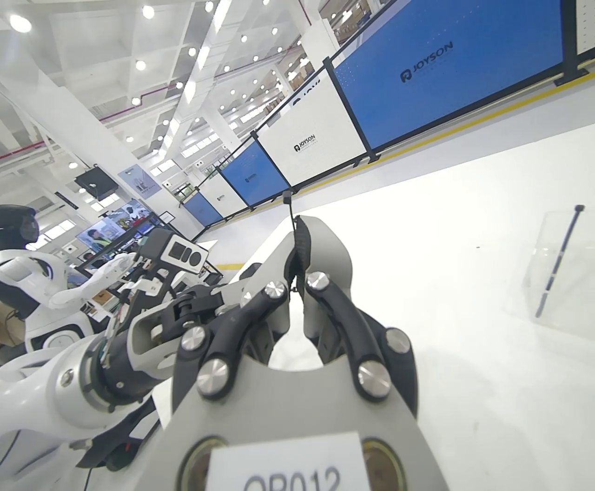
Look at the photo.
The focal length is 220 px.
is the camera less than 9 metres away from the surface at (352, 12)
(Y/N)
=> Y
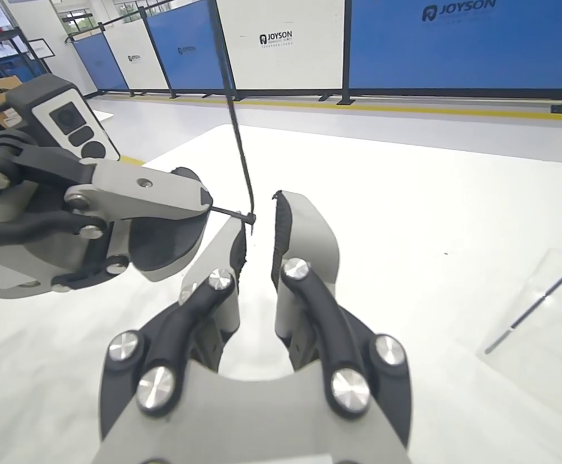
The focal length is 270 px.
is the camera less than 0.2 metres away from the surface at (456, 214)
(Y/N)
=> N
